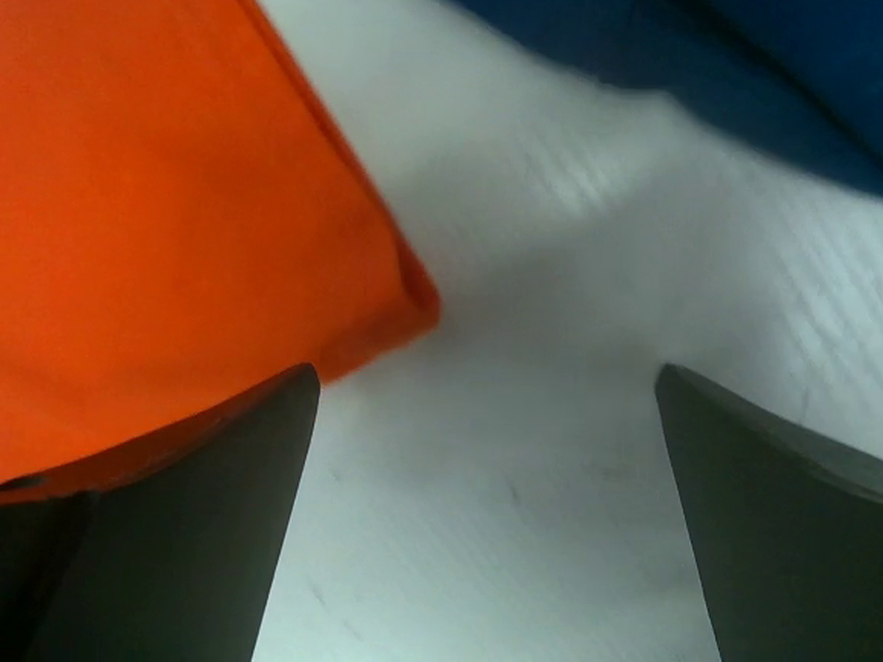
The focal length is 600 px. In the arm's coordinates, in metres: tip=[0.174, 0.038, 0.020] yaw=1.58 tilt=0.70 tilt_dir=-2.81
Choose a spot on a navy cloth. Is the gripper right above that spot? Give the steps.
Navy cloth: at (732, 52)
Where the gripper would land: (491, 360)
Error right in the image: about 0.053 m
Error up in the image: about 0.072 m
Image right, in the arm's axes = (cos(yaw), sin(yaw)) = (cos(1.58), sin(1.58)) = (-0.009, 1.000)
Image up, in the arm's axes = (-sin(yaw), cos(yaw)) = (-1.000, -0.009)
Move = error right * image right + error up * image up = 0.053 * (-0.009, 1.000) + 0.072 * (-1.000, -0.009) = (-0.072, 0.052) m
Goal = tip + move = (0.174, 0.038) + (-0.072, 0.052) = (0.102, 0.090) m
Length of the move = sqrt((-0.072)^2 + 0.052^2) = 0.089 m
Lined up (within 0.02 m)? 0.089 >= 0.02, so no
